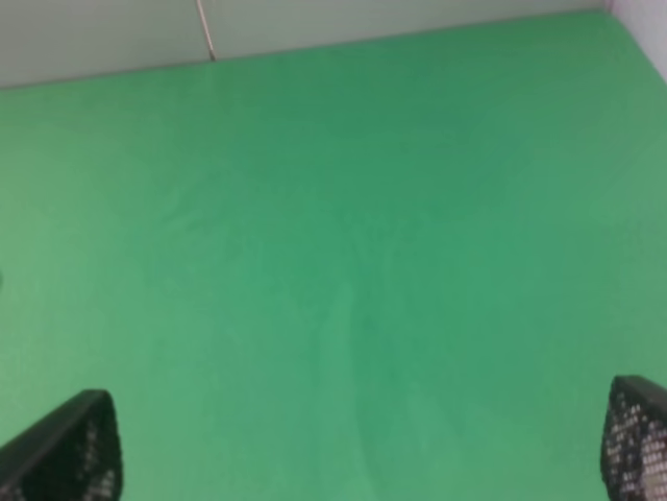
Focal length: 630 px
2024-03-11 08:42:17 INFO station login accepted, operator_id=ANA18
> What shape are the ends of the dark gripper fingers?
Rounded
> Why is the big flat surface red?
It isn't red; the big flat surface is green.
> Give me the depth of point [268, 138]. Measure in millimeters. Digits only.
562
> How far is point [529, 381] located from the green cloth at [345, 240] in millimeters? Digits only.
166
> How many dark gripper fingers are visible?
Two dark gripper fingers are visible, one in each lower corner.
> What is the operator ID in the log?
ANA18
